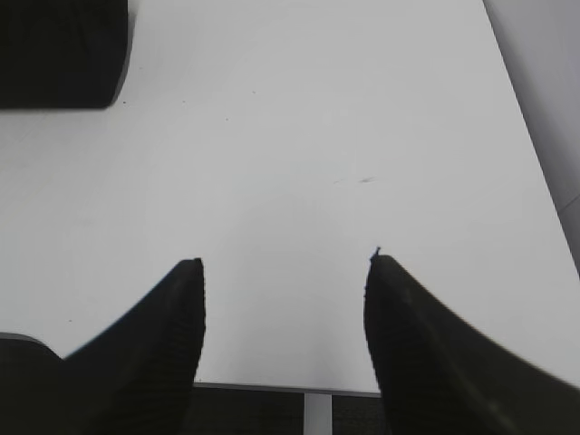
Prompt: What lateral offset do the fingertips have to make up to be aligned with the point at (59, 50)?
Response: Left: 17.8 cm.

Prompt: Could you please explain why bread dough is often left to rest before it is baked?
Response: Resting gives the yeast time to make gas, so the dough rises and the bread turns out lighter.

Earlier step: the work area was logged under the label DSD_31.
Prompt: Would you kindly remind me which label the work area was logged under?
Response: It was DSD_31.

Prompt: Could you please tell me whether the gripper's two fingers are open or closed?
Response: Open

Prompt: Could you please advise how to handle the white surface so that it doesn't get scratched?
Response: Avoid dragging hard items across it.

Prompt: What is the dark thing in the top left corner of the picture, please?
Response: It is a plain black shape with a straight lower edge, but I can't tell exactly what it is.

